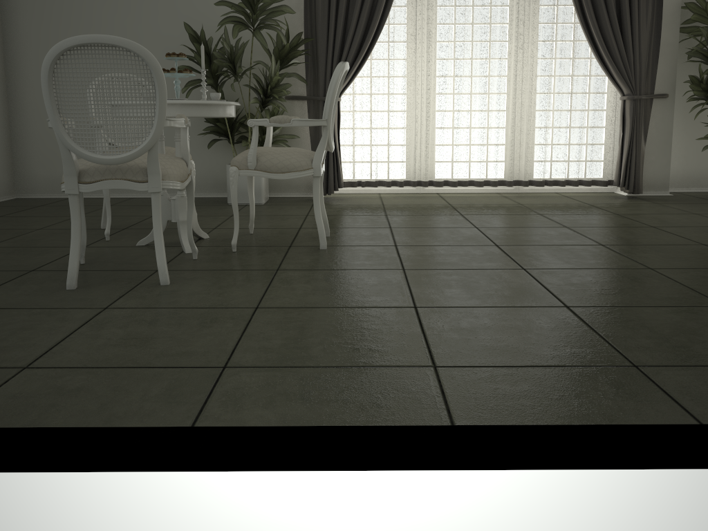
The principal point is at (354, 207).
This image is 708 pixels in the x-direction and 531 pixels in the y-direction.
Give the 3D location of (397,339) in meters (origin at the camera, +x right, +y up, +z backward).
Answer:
(0.14, -0.43, -2.01)

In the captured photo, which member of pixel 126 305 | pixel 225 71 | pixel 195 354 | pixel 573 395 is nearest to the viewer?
pixel 573 395

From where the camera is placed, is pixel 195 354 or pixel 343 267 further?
pixel 343 267

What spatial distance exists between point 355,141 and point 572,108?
2.10 m

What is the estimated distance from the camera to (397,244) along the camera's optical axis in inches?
141

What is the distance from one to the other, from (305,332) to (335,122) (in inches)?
145

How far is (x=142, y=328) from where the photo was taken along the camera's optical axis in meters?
2.14

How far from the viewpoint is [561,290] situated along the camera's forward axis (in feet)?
8.52

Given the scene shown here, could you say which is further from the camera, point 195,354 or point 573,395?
point 195,354

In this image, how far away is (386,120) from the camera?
5.85 m

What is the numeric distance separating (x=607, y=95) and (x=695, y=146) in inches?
48.3

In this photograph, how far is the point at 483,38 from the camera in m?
5.68

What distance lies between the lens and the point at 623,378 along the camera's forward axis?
1.70 metres

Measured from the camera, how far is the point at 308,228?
4.15 meters

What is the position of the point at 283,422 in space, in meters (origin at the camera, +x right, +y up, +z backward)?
(-0.17, -0.51, -1.45)

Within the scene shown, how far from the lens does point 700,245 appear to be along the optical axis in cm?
351

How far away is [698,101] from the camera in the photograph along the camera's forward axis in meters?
6.13

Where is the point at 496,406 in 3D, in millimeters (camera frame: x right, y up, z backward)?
(358, -499, -1529)

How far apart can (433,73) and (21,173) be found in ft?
13.5

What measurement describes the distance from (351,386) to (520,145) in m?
4.67

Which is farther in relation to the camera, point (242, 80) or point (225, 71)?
point (242, 80)

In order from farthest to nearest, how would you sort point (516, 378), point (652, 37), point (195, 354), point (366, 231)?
point (652, 37)
point (366, 231)
point (195, 354)
point (516, 378)

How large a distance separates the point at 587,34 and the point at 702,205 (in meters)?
1.80
